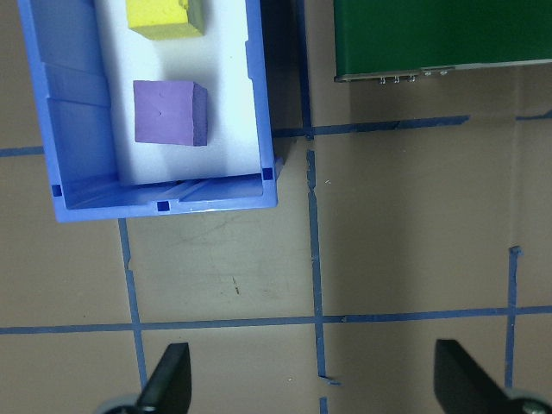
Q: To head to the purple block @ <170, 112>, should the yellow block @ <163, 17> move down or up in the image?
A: Down.
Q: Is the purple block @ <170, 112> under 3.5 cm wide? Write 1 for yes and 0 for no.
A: 0
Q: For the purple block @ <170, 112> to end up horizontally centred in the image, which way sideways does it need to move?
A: Right.
